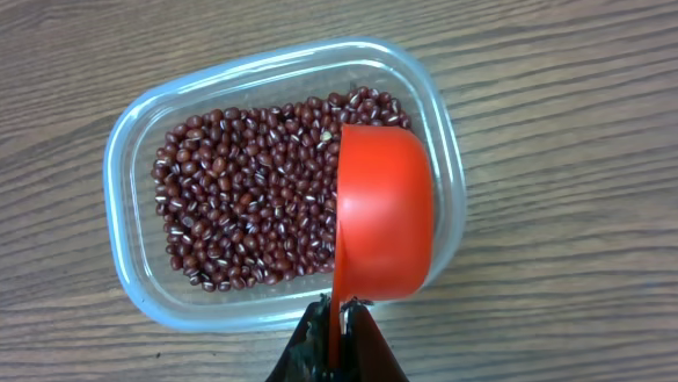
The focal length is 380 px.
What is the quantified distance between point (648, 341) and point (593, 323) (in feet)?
0.09

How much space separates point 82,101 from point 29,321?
154 mm

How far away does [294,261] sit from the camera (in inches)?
7.63

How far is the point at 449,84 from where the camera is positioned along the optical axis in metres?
0.23

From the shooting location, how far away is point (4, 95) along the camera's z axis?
277 mm

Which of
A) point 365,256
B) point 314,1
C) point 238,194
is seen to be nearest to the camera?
point 365,256

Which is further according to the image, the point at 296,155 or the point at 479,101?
the point at 479,101

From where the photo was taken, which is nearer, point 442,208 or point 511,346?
point 442,208

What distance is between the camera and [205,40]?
254mm

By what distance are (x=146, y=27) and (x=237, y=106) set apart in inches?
5.38

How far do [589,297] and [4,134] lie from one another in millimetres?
400

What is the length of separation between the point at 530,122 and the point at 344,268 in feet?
0.56

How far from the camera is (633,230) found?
0.20m

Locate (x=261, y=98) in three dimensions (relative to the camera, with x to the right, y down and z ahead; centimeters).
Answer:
(-3.7, -4.5, 18.1)

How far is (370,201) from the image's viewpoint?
0.330 feet

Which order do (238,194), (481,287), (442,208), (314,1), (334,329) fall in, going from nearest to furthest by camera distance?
(334,329), (442,208), (238,194), (481,287), (314,1)

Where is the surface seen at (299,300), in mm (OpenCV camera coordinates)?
(-17, 47, 164)

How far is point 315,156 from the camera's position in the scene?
0.20 meters

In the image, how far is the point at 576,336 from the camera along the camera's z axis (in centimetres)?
20.5

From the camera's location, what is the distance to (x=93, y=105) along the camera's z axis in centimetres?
26.4

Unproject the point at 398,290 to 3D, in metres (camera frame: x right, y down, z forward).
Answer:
(0.017, 0.029, 0.109)

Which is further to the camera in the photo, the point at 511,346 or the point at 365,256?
the point at 511,346
